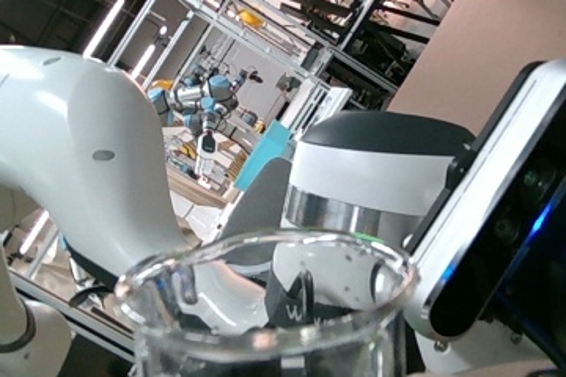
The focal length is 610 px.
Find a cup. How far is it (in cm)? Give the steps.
Position in the image: (268, 335)
Edges: (135, 361), (403, 361)
Span in the image = 403 - 135 = 268 px
Real span: about 4.7 cm
Depth = focal length * real span / span in the image = 610 * 4.7 / 268 = 10.7 cm
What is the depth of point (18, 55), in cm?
39.8
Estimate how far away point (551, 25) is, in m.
0.77
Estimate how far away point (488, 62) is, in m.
0.92
